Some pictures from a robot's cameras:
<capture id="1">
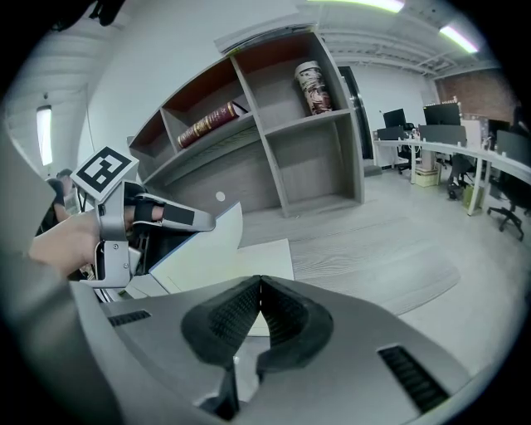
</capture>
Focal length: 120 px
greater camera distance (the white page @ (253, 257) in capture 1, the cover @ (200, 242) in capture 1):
white page
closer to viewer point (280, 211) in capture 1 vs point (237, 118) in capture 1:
point (237, 118) in capture 1
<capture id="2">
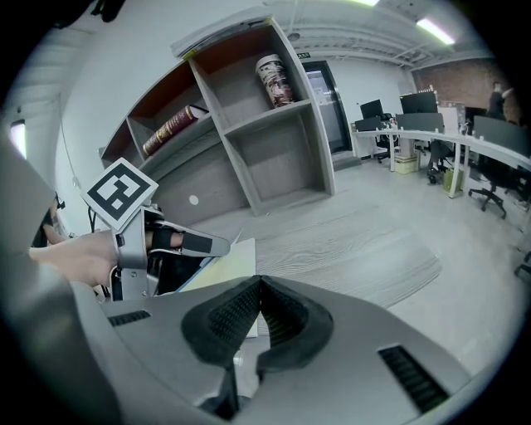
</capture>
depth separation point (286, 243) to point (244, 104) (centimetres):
9.4
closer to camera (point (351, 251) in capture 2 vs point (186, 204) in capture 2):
point (351, 251) in capture 2
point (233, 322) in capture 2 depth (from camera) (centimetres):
6.5
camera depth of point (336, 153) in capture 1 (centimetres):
39.8
